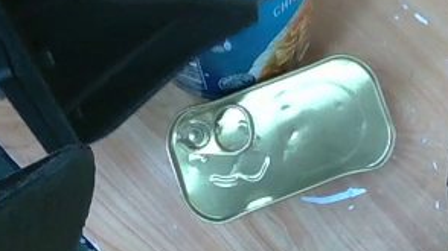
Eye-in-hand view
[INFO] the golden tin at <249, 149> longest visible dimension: 3.9 inches
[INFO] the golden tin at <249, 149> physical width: 2.1 inches
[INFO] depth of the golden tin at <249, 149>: 10.6 inches
